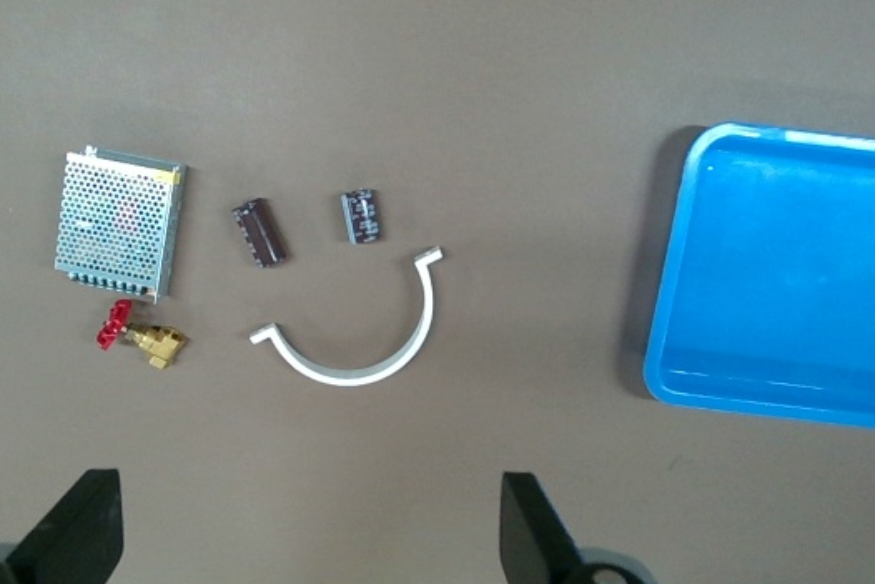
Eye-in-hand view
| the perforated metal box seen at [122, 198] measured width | 10.7 centimeters |
